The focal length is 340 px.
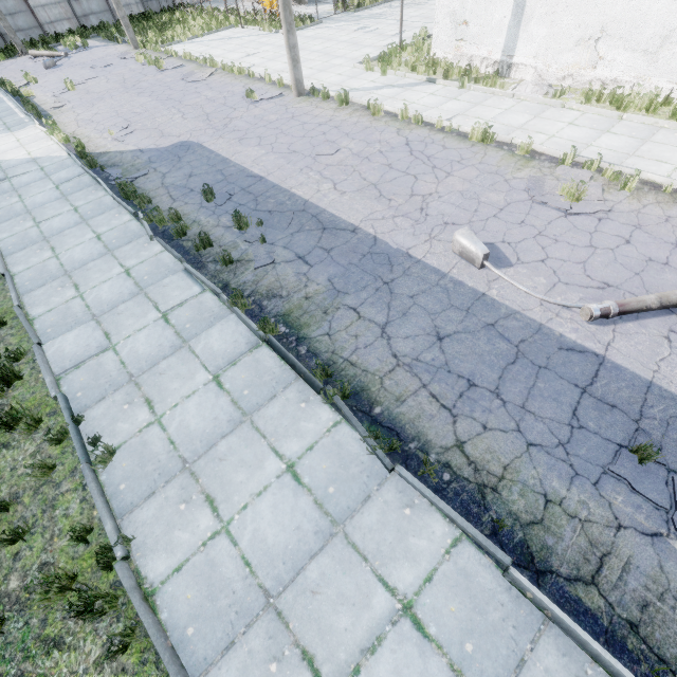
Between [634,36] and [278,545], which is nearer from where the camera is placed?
[278,545]

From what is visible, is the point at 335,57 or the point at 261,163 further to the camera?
the point at 335,57

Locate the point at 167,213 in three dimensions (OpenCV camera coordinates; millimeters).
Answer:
(-4491, -3295, 8898)

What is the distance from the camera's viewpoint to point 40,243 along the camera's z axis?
8.55 metres

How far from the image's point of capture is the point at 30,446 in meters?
5.05

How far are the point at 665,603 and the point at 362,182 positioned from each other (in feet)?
29.9

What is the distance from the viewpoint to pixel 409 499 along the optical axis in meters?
4.12

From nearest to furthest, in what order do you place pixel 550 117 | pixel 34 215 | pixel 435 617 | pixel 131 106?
1. pixel 435 617
2. pixel 34 215
3. pixel 550 117
4. pixel 131 106

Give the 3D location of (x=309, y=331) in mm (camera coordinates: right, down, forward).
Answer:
(-510, -120, 5930)

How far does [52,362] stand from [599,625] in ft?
27.5

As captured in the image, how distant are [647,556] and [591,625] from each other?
98 cm

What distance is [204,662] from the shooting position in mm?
3389

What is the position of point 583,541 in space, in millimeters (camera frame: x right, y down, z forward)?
(2685, 2221, 3711)

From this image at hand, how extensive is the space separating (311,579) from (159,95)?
64.6 ft

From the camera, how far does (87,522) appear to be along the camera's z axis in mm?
4320

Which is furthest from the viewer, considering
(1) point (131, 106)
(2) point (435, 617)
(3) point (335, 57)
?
(3) point (335, 57)

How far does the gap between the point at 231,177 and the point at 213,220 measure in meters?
2.20

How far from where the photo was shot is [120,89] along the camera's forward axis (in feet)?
54.9

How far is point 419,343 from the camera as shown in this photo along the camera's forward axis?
5555 millimetres

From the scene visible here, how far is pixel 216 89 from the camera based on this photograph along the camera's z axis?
50.0 ft

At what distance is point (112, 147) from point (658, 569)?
17.0 meters

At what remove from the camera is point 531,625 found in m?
3.33

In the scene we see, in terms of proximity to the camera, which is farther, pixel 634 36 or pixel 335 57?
pixel 335 57
